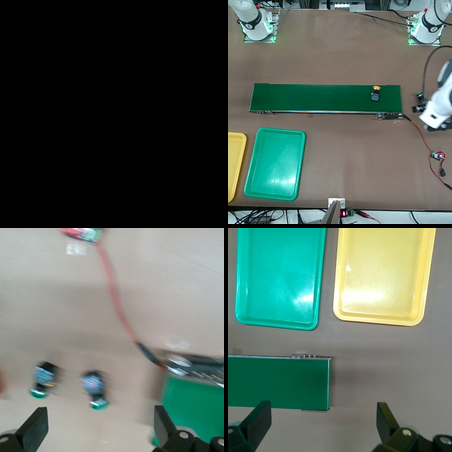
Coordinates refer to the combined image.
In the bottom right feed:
Which is closer to the camera if you compare the dark-green conveyor belt at <256, 382> and the spot at <392, 435>?
The spot at <392, 435>.
What depth would a depth sensor at the camera report for the brown table at <449, 368>?
Around 56.9 cm.
Distance of the yellow tray at <425, 274> from the lens?
Around 52.1 cm.
Depth reading at the green tray at <245, 274>?
Around 54.1 cm.
Between the yellow tray at <425, 274> and the dark-green conveyor belt at <256, 382>, how far is it?
Around 57.6 cm.
How far into the scene is the spot at <285, 395>, counting from the camera?
Around 51.7 cm.
More than 100 cm between the camera and the spot at <436, 409>? (Y/N)
N.
Which one's nearer, the spot at <291, 417> or the spot at <247, 421>?
The spot at <247, 421>.
